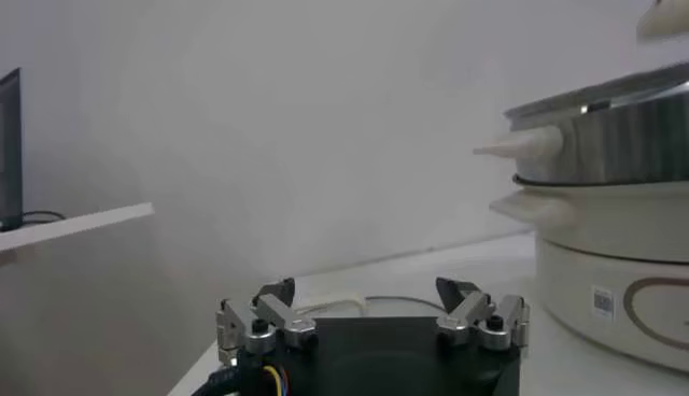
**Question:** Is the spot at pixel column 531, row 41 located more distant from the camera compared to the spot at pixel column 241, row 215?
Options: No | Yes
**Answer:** No

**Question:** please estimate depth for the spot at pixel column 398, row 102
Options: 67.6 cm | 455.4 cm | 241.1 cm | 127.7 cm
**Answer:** 67.6 cm

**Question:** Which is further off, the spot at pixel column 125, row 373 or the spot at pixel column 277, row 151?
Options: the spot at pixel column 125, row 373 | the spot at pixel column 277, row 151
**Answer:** the spot at pixel column 125, row 373

